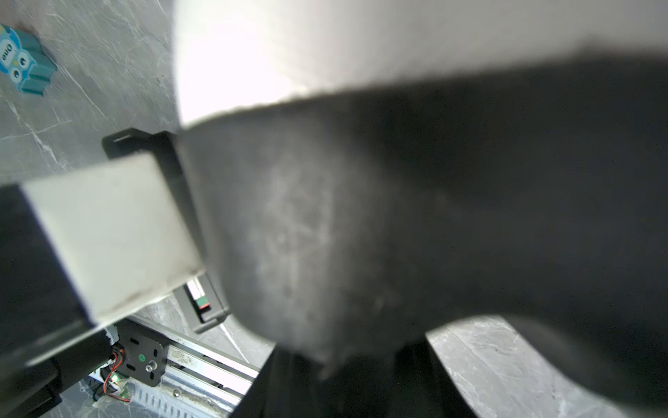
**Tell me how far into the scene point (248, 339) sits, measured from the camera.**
0.302 meters

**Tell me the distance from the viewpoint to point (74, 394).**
0.359 meters

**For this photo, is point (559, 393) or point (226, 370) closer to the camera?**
Point (559, 393)

